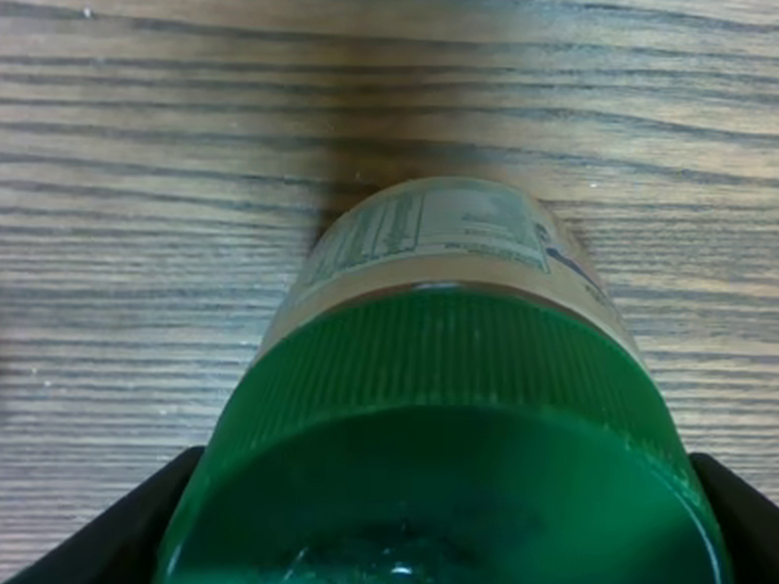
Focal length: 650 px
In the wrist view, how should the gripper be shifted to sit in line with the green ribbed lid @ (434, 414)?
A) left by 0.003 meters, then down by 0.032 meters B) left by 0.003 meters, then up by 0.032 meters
B) left by 0.003 meters, then up by 0.032 meters
